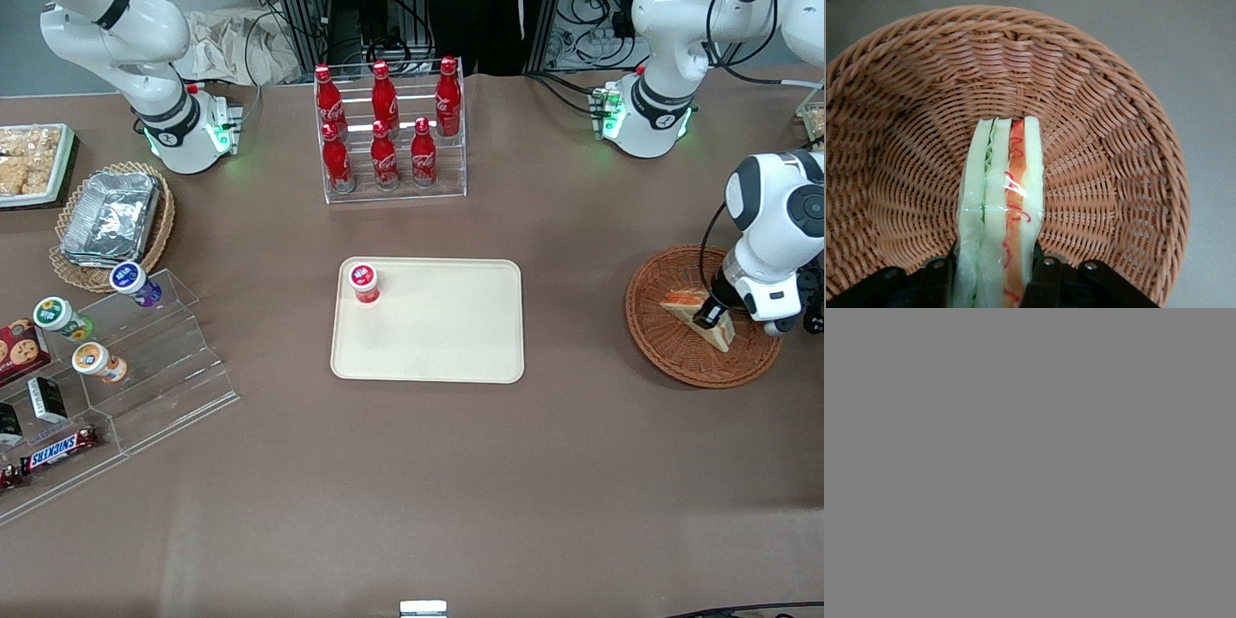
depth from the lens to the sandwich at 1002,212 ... 5 inches.
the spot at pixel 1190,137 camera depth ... 9 inches.
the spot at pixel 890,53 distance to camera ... 6 inches.
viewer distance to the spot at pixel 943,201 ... 8 inches.
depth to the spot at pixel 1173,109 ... 9 inches.
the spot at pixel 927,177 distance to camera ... 8 inches.
